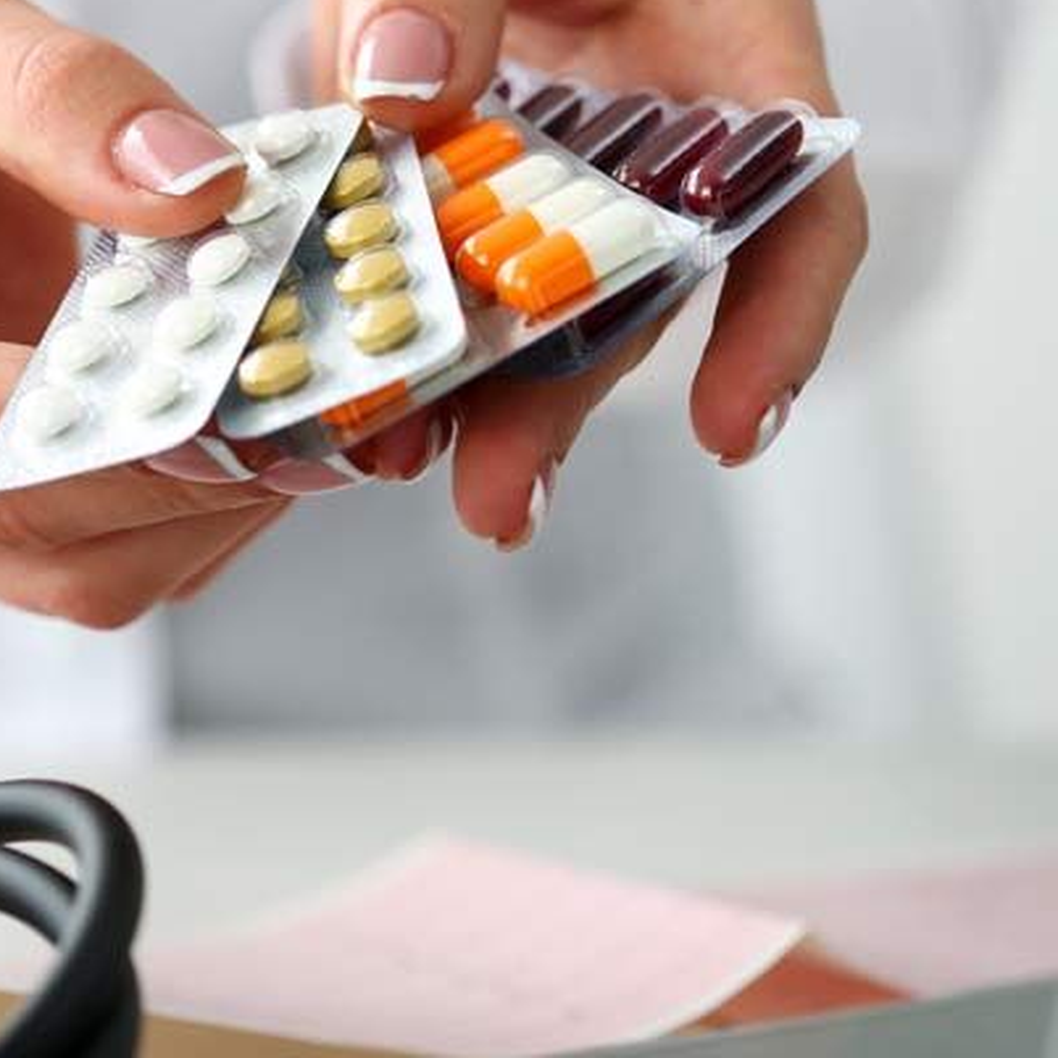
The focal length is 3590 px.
The longest visible dimension of the orange and white capsule at 575,259 is 0.02 m.
distance from the orange and white capsule at 575,259 to the silver blister pack at 164,317 is roughly 0.05 m
